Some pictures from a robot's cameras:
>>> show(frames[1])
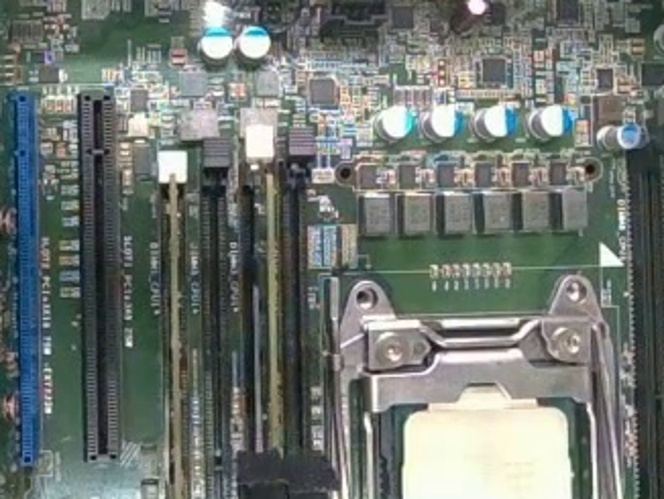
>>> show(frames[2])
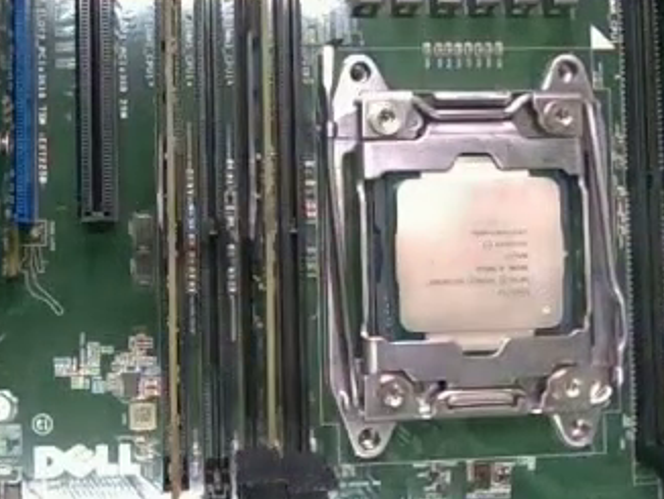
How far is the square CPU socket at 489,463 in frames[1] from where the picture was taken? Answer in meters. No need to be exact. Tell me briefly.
0.21 m or so.

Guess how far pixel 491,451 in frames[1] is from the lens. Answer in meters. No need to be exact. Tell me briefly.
About 0.21 m from the camera.

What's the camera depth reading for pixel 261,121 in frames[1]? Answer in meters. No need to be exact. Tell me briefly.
Maybe 0.20 m.

